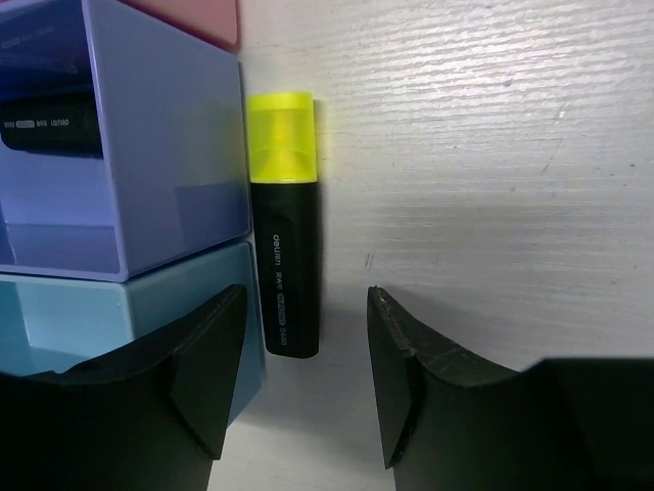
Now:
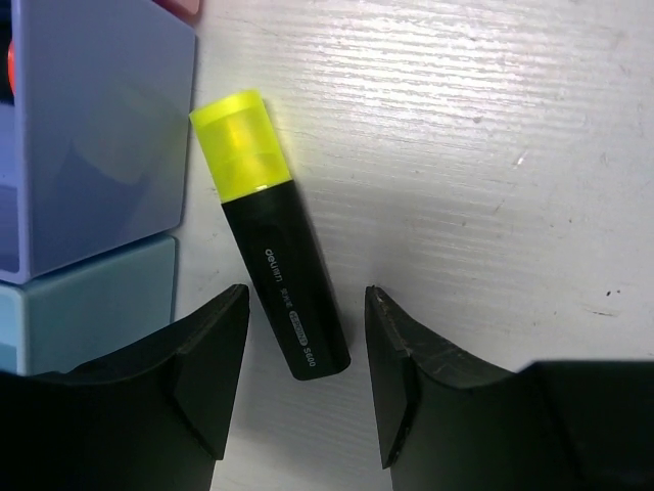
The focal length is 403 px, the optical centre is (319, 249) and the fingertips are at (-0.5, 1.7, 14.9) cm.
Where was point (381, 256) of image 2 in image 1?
[432, 236]
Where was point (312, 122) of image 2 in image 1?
[347, 121]
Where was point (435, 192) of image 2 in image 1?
[477, 163]
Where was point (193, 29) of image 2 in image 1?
[235, 56]
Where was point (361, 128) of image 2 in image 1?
[393, 116]
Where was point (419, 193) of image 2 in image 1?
[461, 167]
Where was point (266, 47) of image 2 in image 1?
[296, 63]
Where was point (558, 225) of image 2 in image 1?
[619, 172]
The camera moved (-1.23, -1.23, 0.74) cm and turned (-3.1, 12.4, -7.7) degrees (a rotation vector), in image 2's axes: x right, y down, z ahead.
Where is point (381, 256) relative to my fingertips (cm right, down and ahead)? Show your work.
In image 1: (432, 236)
Lens distortion: small
Corrected for the turn = (432, 236) rotated by (3.1, -12.4, 7.7) degrees = (344, 224)
Shift in x = 344 - 381 = -37 px
Pixels from centre = 344 - 319 = 25 px
Depth = (focal length * move right - pixels from centre * move ahead) / shift = (403 * (-1.23) - 25 * 0.74) / (-37) = (-495.69 - 18.5) / (-37) = -514.19 / (-37) = 13.9 cm
Right of the camera = (x - centre x) * depth / focal length = (381 - 319) * 13.9 / 403 = 2.1 cm
Down from the camera = (y - centre y) * depth / focal length = (256 - 249) * 13.9 / 403 = 0.2 cm
From the fingertips = (right, down, depth) - fingertips = (2.1, 0.2, 13.9) - (-0.5, 1.7, 14.9) = (2.6, -1.5, -1.0) cm
Between the fingers? maybe
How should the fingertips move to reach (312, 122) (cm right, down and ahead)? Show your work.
In image 1: (347, 121)
Lens distortion: small
Corrected for the turn = (347, 121) rotated by (3.1, -12.4, 7.7) degrees = (278, 95)
Shift in x = 278 - 312 = -34 px
Pixels from centre = 278 - 319 = -41 px
Depth = (focal length * move right - pixels from centre * move ahead) / shift = (403 * (-1.23) - (-41) * 0.74) / (-34) = (-495.69 - (-30.34)) / (-34) = -465.35 / (-34) = 13.7 cm
Right of the camera = (x - centre x) * depth / focal length = (312 - 319) * 13.7 / 403 = -0.2 cm
Down from the camera = (y - centre y) * depth / focal length = (122 - 249) * 13.7 / 403 = -4.3 cm
From the fingertips = (right, down, depth) - fingertips = (-0.2, -4.3, 13.7) - (-0.5, 1.7, 14.9) = (0.3, -6.0, -1.2) cm
Between the fingers? no
